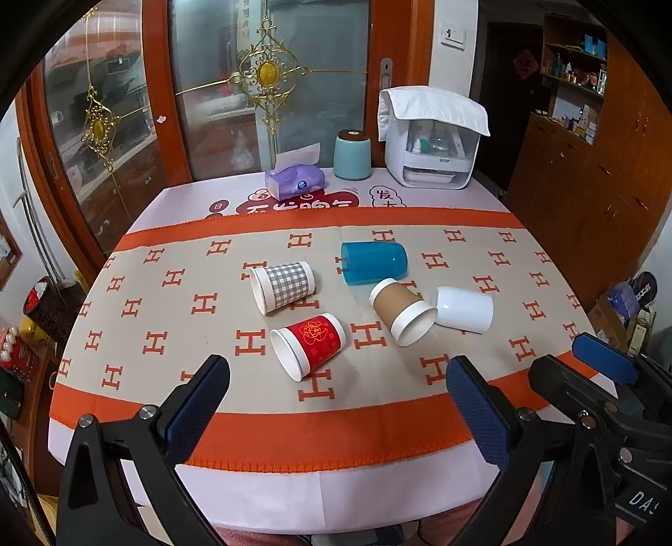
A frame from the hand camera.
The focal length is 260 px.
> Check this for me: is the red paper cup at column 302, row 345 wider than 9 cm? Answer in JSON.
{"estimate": false}
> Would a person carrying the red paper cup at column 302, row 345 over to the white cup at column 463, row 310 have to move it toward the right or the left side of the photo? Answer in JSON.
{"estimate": "right"}
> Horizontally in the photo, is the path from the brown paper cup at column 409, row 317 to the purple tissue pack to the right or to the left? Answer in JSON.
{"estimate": "left"}
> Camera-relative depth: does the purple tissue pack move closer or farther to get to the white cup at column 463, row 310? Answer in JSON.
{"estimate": "closer"}
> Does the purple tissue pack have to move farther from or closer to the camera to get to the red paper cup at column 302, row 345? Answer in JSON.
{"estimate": "closer"}
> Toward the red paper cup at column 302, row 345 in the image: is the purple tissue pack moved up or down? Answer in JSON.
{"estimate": "down"}
